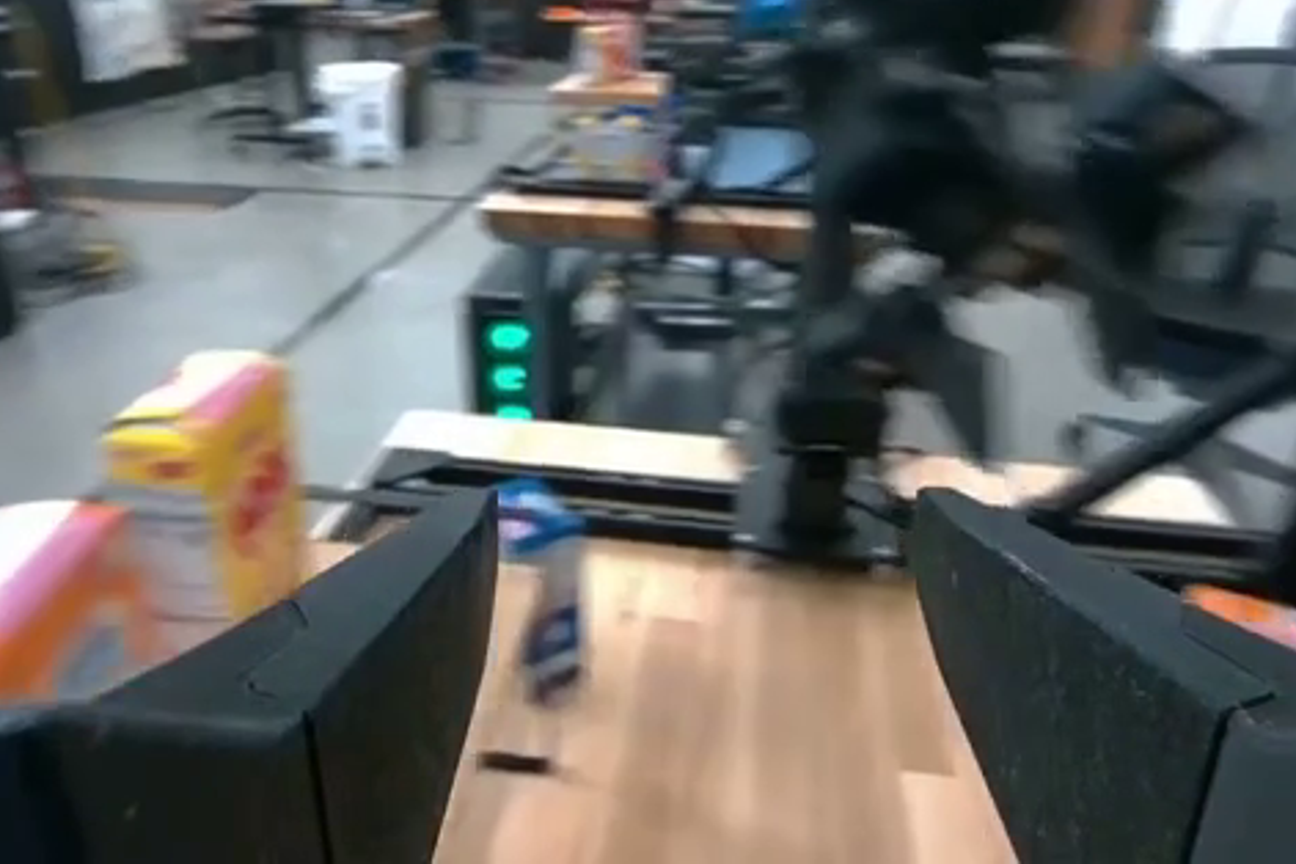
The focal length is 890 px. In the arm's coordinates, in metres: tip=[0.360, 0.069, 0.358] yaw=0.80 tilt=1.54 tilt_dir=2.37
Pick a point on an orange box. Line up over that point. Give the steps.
Orange box: at (20, 620)
Where the gripper would land: below the image
Error right in the image ≈ -0.178 m
Error up in the image ≈ 0.102 m
Image right, in the arm's axes = (cos(yaw), sin(yaw)) = (cos(0.80), sin(0.80)) = (0.697, 0.717)
Image up, in the arm's axes = (-sin(yaw), cos(yaw)) = (-0.717, 0.697)
Move = error right × image right + error up × image up = -0.178 × (0.697, 0.717) + 0.102 × (-0.717, 0.697) = (-0.197, -0.057) m
Target = tip + move = (0.360, 0.069) + (-0.197, -0.057) = (0.163, 0.012) m
Distance to move = √((-0.197)² + (-0.057)²) = 0.205 m
Lined up before moving (within 0.02 m)? 0.205 ≥ 0.02, so no
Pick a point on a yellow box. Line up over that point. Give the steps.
Yellow box: at (199, 441)
Where the gripper would land: below the image
Error right in the image ≈ -0.176 m
Error up in the image ≈ 0.206 m
Image right, in the arm's axes = (cos(yaw), sin(yaw)) = (cos(0.80), sin(0.80)) = (0.697, 0.717)
Image up, in the arm's axes = (-sin(yaw), cos(yaw)) = (-0.717, 0.697)
Move = error right × image right + error up × image up = -0.176 × (0.697, 0.717) + 0.206 × (-0.717, 0.697) = (-0.270, 0.017) m
Target = tip + move = (0.360, 0.069) + (-0.270, 0.017) = (0.090, 0.086) m
Distance to move = √((-0.270)² + 0.017²) = 0.271 m
Lined up before moving (within 0.02 m)? 0.271 ≥ 0.02, so no
